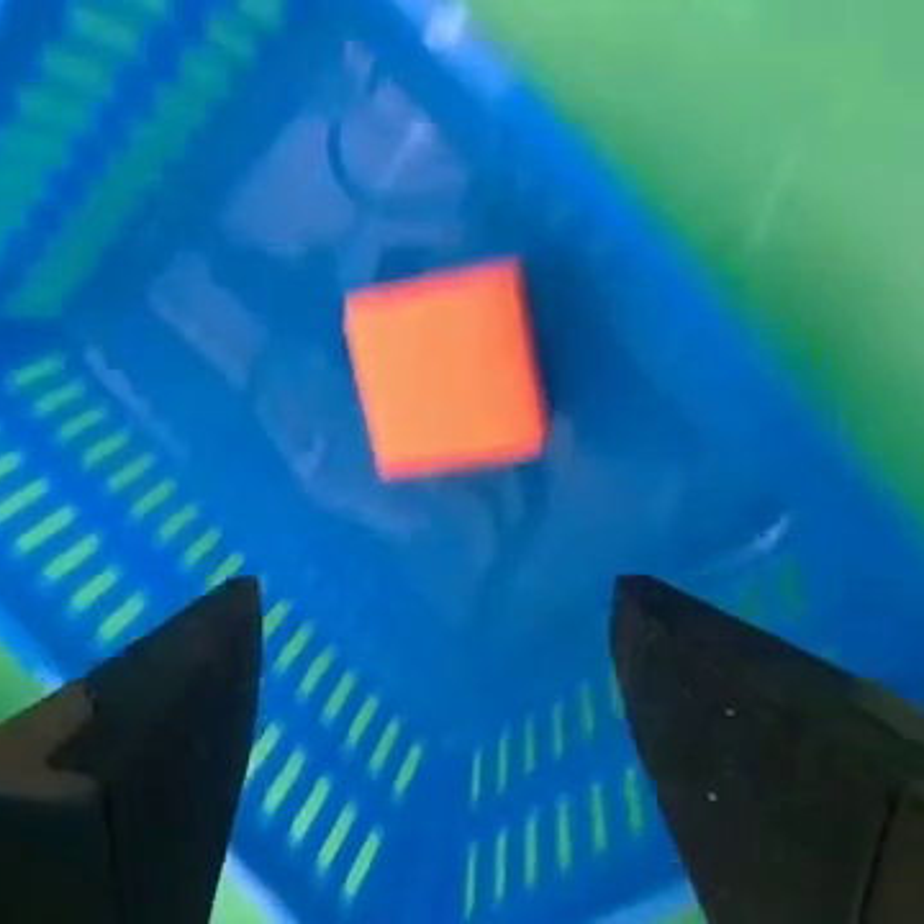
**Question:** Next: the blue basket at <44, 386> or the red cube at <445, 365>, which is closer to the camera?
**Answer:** The red cube

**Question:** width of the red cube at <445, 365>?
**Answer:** Approximately 0.032 meters

